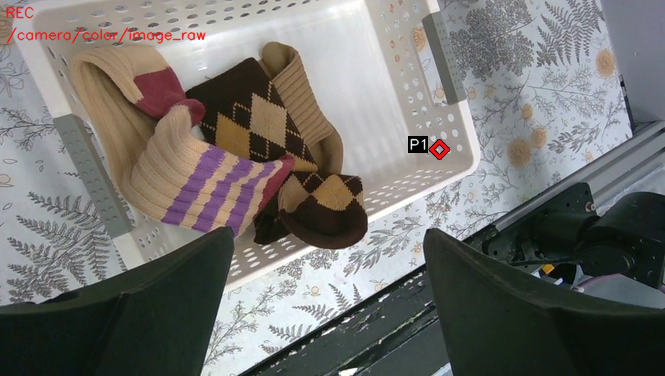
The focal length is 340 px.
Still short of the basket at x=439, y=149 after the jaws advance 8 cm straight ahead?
Yes.

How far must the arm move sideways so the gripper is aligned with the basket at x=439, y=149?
Right 11 cm.

